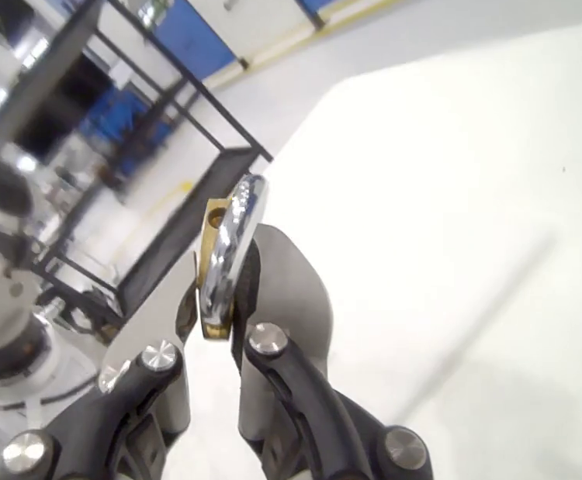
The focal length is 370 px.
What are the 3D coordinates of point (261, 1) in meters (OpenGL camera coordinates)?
(-0.218, 1.875, -2.947)

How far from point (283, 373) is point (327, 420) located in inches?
0.49

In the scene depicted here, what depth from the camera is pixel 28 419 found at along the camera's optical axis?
10.27 inches

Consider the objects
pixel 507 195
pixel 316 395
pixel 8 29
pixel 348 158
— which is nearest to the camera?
pixel 316 395

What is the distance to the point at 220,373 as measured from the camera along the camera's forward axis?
0.39 metres

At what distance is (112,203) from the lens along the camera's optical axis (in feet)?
12.88

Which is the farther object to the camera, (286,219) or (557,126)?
(286,219)

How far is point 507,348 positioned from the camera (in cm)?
23.4

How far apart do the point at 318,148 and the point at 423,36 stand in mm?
1709

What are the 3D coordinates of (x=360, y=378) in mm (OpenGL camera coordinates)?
(51, -101, -280)

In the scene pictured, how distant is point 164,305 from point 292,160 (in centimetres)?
52.2

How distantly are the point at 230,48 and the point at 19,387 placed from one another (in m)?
3.90

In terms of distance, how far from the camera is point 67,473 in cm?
5.7

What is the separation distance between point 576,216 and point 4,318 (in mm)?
382

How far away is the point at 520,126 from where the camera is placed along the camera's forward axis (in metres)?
0.34

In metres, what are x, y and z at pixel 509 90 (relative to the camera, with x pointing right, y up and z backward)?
(0.197, 0.136, -0.368)

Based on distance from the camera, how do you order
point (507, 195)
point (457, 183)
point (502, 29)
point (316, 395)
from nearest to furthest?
point (316, 395) → point (507, 195) → point (457, 183) → point (502, 29)

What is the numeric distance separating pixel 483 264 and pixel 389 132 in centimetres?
23.1

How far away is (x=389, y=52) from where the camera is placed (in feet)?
6.71

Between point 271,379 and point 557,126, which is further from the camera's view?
point 557,126

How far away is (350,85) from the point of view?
0.61 m

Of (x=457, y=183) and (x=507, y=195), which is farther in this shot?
(x=457, y=183)

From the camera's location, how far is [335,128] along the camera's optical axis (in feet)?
1.83
